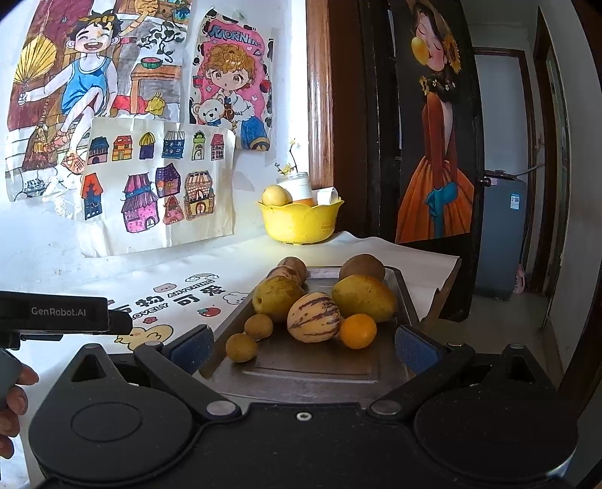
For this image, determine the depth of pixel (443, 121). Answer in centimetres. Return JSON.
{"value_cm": 98.8}

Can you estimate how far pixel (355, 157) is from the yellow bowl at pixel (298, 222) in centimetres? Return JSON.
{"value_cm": 34.9}

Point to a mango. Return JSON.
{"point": [364, 296]}

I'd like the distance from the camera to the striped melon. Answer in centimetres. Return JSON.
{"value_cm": 24.8}

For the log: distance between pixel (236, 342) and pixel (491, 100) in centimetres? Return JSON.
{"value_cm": 252.6}

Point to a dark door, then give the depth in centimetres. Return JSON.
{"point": [436, 132], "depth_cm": 98.0}

